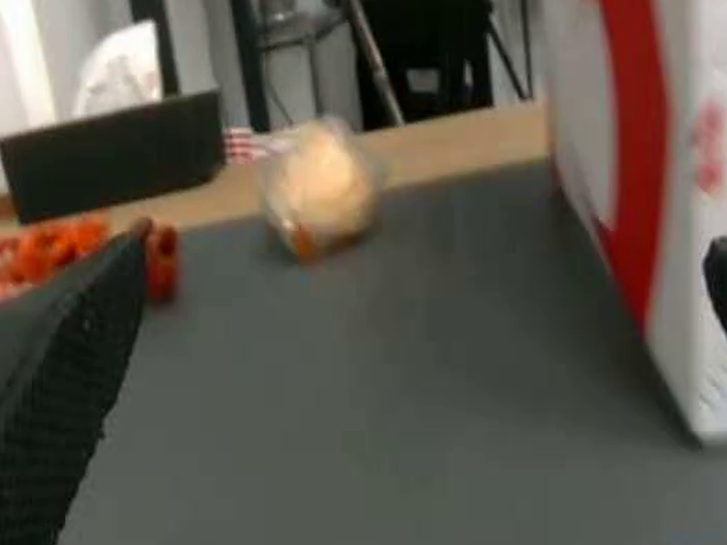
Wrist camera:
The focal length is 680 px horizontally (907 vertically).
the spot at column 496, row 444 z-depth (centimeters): 26.3
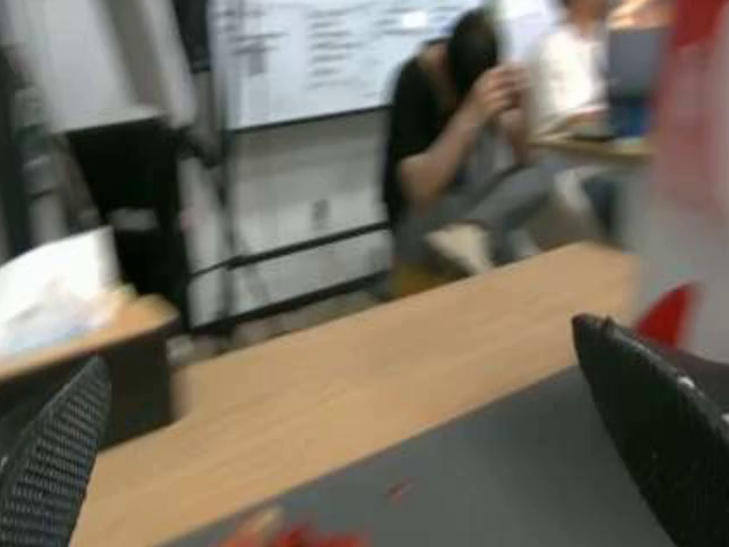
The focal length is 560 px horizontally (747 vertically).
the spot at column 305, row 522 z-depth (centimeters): 41.0
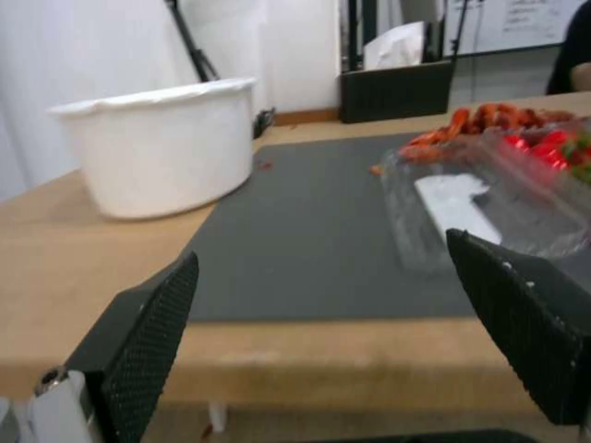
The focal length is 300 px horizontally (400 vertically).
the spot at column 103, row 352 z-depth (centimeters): 7.3
